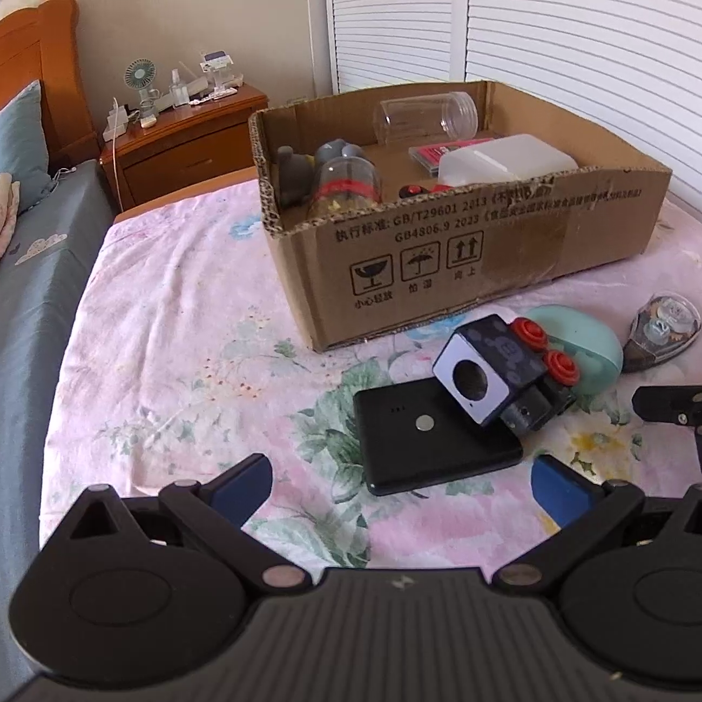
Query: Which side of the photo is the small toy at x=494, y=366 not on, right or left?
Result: left
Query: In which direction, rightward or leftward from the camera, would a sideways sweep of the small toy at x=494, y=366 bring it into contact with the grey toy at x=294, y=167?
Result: leftward
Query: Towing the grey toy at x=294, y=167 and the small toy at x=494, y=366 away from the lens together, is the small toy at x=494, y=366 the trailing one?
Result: yes
